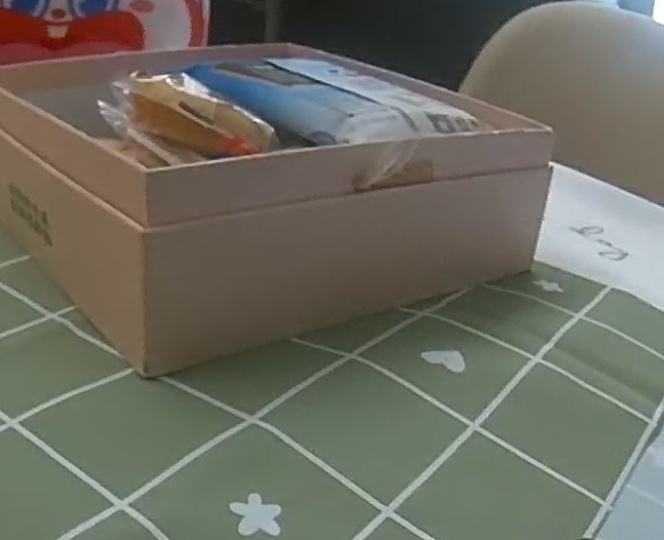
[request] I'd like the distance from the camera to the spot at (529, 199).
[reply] 33.4 cm.
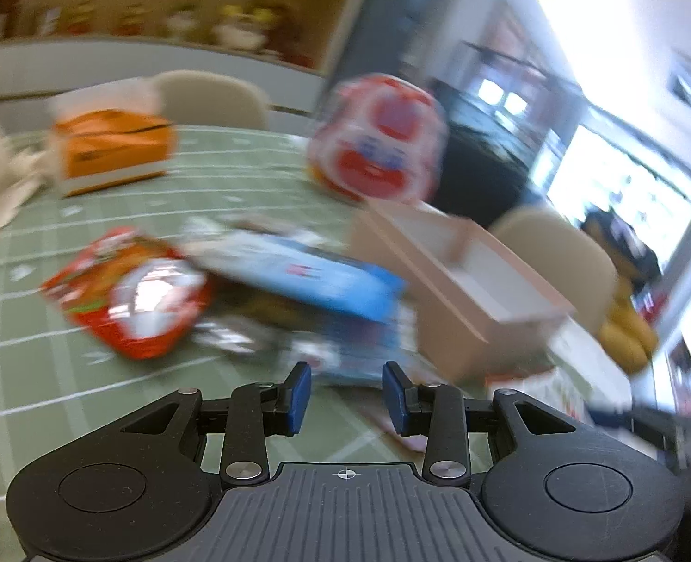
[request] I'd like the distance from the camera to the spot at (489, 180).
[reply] 198.7 cm.
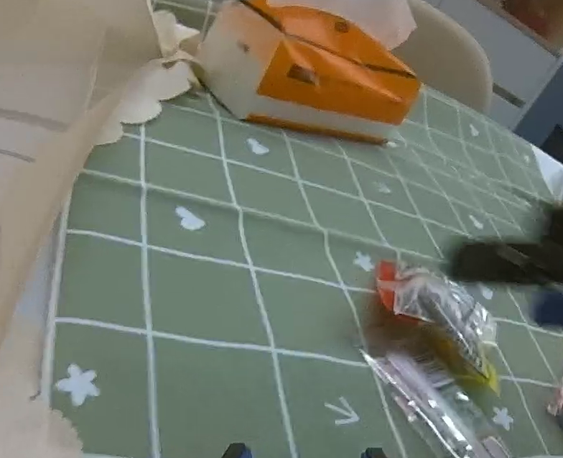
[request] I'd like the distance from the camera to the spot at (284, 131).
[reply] 38.5 cm.
